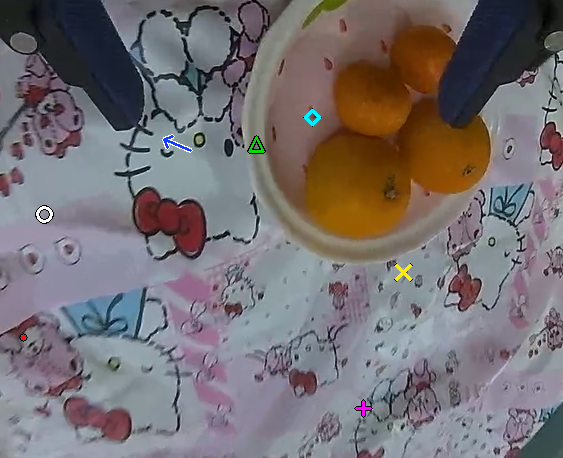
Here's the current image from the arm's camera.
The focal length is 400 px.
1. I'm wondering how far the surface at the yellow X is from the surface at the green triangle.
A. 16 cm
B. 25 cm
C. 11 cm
A.
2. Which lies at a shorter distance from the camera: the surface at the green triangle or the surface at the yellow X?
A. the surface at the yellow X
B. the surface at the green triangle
B.
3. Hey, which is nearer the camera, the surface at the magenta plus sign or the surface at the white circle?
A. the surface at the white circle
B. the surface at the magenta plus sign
A.
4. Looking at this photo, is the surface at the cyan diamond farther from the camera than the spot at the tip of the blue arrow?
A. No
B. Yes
B.
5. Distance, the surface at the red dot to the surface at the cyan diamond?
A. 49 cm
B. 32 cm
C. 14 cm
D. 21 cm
D.
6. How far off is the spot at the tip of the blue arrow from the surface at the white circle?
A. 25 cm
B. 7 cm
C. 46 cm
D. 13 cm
B.
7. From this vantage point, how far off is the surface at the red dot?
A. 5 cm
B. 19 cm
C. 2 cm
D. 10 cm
B.
